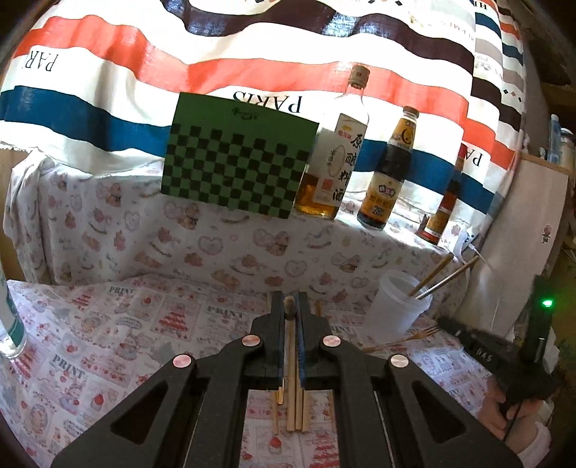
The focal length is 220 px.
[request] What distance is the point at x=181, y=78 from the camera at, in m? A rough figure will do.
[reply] 0.25 m
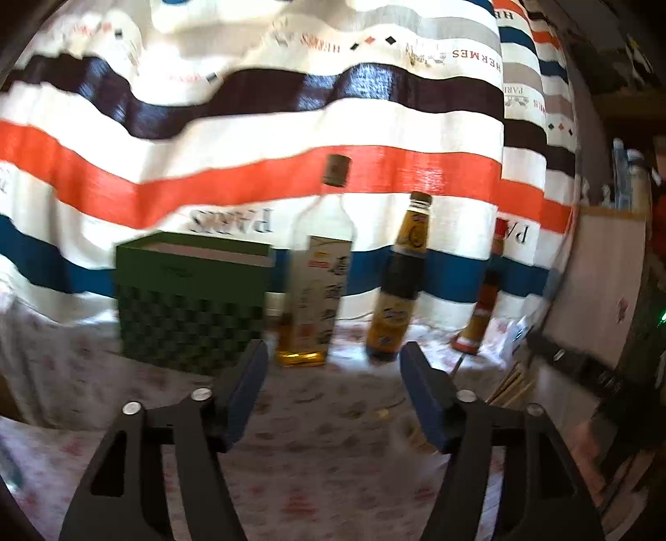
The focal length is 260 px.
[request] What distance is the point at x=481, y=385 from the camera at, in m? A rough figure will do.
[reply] 0.38 m
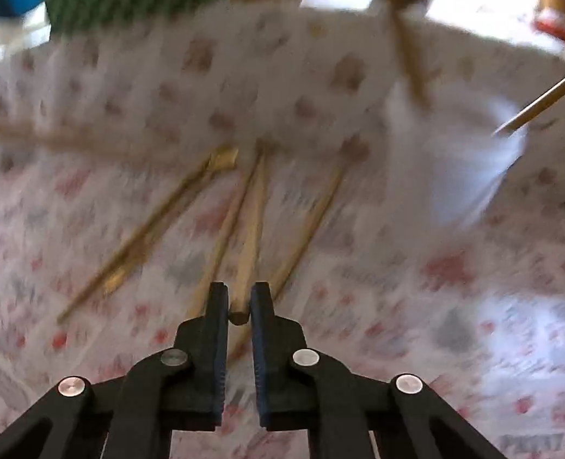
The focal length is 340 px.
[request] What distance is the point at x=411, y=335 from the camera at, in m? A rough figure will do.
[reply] 0.18 m
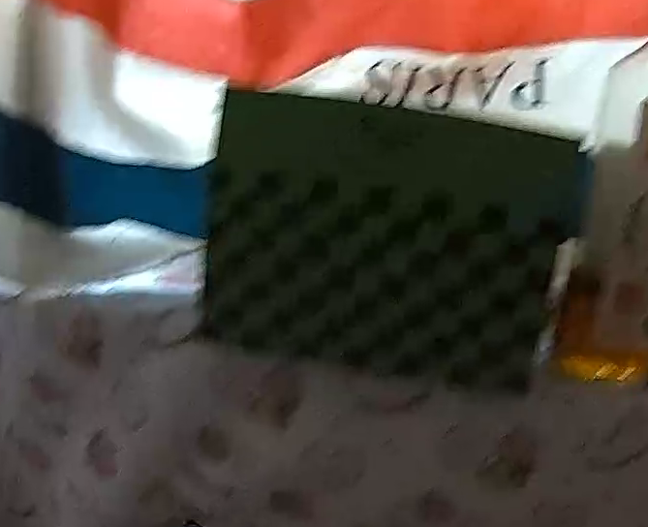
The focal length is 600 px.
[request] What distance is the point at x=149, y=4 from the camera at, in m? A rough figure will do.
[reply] 0.35 m
